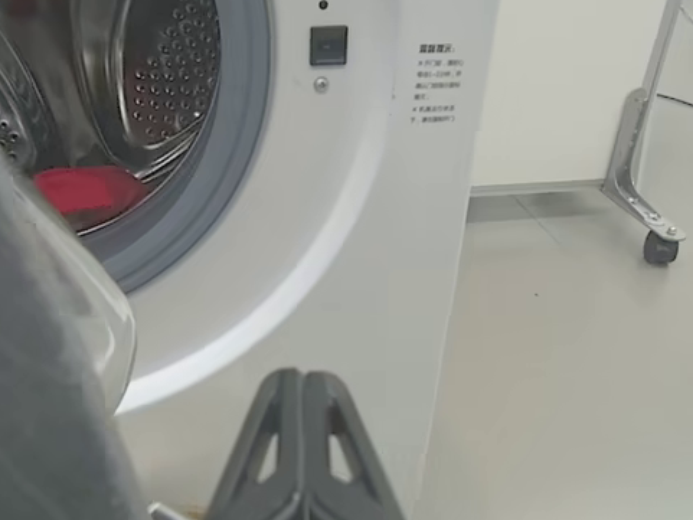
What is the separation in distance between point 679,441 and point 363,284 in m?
0.535

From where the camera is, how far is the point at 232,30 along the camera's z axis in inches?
15.47

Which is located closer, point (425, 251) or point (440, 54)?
point (440, 54)

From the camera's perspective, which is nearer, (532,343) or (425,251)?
(425,251)

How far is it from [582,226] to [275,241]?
924 mm

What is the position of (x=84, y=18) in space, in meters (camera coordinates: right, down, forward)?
(-0.236, -0.219, 0.637)

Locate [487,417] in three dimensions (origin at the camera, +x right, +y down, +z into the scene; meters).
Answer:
(0.165, 0.185, 0.829)

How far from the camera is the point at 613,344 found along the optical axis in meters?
0.969

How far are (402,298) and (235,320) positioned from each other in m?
0.117

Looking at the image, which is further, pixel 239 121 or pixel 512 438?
pixel 512 438

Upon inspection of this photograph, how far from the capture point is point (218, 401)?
0.494 m

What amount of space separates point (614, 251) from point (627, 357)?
29.0 centimetres

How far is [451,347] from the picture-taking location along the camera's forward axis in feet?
3.075

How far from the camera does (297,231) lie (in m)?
0.465

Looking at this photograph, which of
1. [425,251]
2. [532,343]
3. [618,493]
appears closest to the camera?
[425,251]

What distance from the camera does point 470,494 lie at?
2.376 ft

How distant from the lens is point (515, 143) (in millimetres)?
1164

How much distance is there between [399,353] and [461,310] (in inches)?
20.20

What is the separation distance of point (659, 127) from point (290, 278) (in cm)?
148.3

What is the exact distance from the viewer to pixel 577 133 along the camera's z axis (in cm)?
118.4

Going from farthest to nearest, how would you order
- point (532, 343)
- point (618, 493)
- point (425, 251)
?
point (532, 343), point (618, 493), point (425, 251)

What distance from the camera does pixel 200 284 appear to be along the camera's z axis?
0.468 m

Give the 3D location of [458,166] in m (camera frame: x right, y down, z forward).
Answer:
(0.070, -0.058, 0.454)
